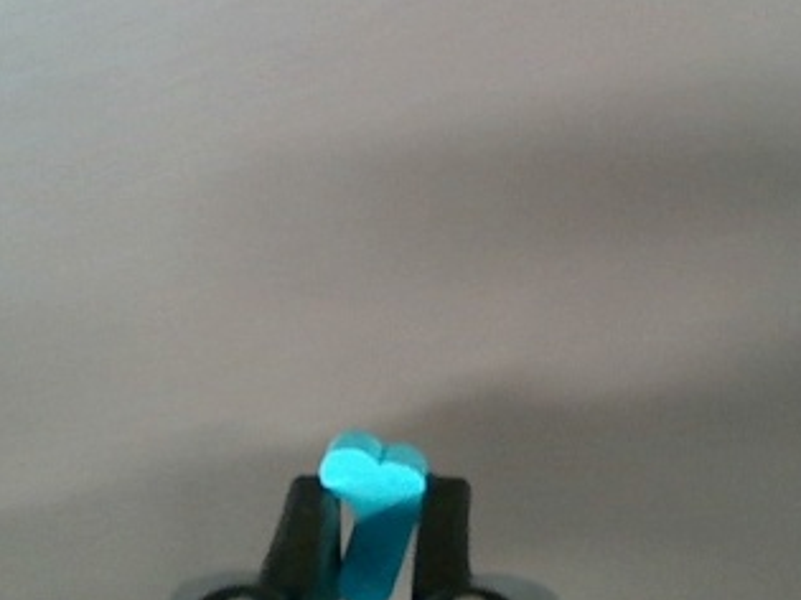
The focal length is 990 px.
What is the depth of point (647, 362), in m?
0.210
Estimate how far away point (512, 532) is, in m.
0.214
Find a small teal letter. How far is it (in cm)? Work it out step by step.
Pixel: (372, 514)
Edges: (338, 590), (384, 442)
Size in pixels = √((384 − 338)² + (590 − 442)²) = 155 px
Real size ≈ 2.5 cm
Distance = focal length × real size ÷ size in pixels = 990 × 2.5 ÷ 155 = 16.0 cm
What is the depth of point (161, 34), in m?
0.198
